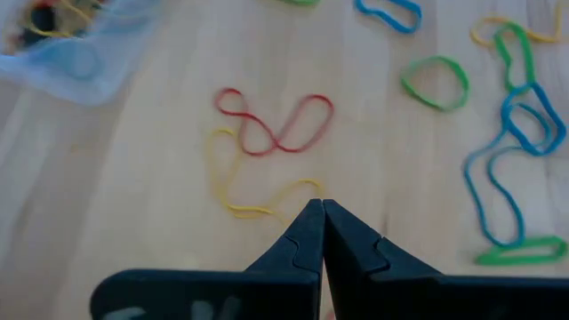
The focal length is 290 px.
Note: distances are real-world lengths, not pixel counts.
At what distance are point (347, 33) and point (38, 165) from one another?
11.76 inches

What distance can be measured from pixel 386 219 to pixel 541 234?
0.416ft

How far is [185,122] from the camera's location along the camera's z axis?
0.251m

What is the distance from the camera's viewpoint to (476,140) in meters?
0.252

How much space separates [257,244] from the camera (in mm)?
224

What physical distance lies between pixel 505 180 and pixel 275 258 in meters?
0.260

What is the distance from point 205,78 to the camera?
0.864 feet

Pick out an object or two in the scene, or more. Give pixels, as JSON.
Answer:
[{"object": "yellow band", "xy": [306, 185]}]

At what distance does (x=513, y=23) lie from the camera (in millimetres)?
287

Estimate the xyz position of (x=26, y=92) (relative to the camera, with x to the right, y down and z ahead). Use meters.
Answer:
(-0.234, -0.064, 0.255)

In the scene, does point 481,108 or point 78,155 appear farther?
point 481,108

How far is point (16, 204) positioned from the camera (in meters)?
0.229

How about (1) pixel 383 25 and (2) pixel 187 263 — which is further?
(1) pixel 383 25

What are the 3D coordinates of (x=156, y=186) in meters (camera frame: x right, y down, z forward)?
(-0.107, 0.019, 0.235)

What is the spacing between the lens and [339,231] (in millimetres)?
79

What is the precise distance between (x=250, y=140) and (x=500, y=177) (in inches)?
8.52

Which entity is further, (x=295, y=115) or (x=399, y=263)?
(x=295, y=115)

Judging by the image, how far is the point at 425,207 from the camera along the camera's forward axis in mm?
235
